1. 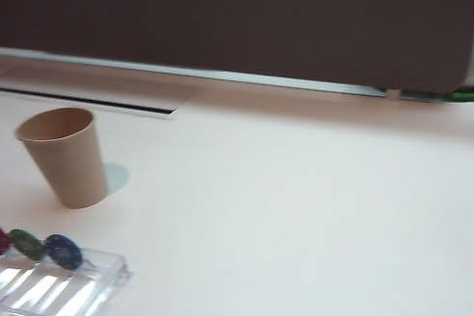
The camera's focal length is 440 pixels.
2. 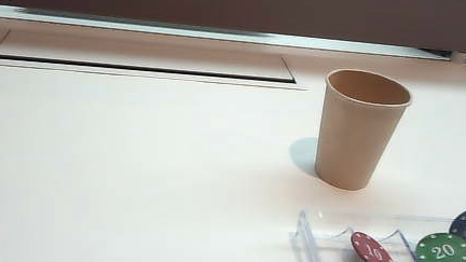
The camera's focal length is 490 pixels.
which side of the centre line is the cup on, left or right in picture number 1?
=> Left.
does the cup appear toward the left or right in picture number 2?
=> Right.
